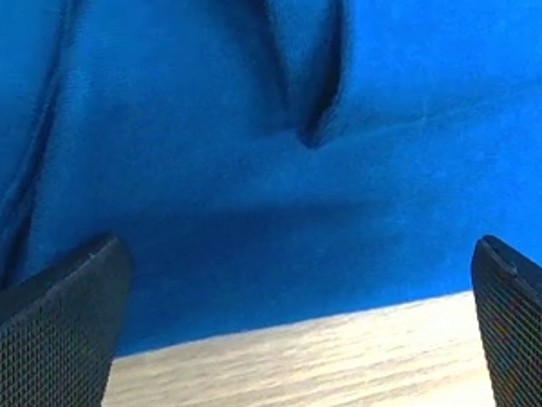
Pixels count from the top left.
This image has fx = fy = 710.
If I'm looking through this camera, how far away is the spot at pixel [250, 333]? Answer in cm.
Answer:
17 centimetres
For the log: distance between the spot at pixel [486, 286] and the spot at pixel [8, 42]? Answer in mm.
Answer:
100 millimetres
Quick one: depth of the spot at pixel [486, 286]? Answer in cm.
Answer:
13 centimetres
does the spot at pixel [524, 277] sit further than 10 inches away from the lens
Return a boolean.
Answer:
false
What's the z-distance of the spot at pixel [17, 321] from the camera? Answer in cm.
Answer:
10 centimetres
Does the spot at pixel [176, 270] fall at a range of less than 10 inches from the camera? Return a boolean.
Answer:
true
